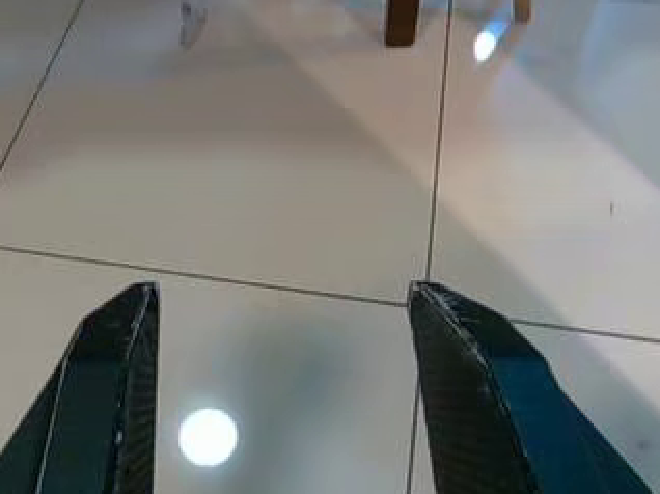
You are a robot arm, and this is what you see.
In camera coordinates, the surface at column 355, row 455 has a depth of 847 mm.
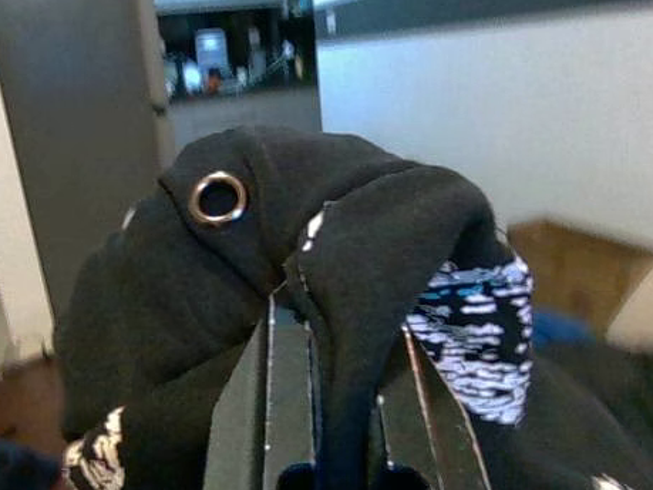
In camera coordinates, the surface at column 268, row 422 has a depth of 72 mm.
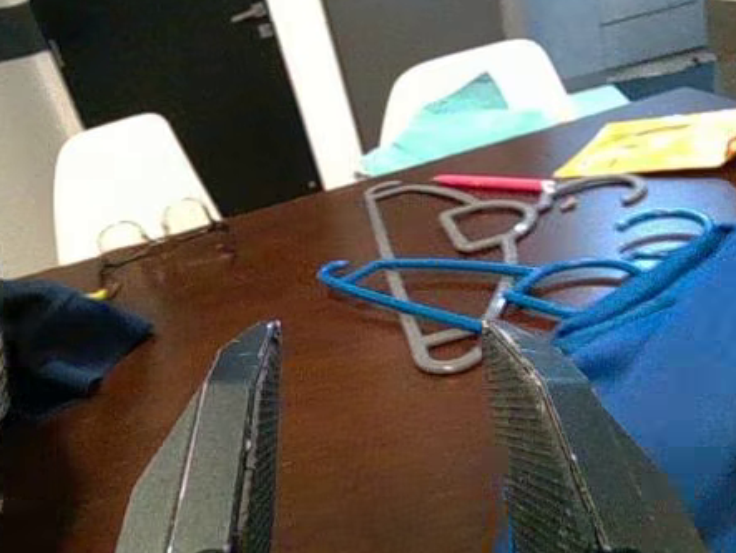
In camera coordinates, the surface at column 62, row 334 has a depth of 430 mm.
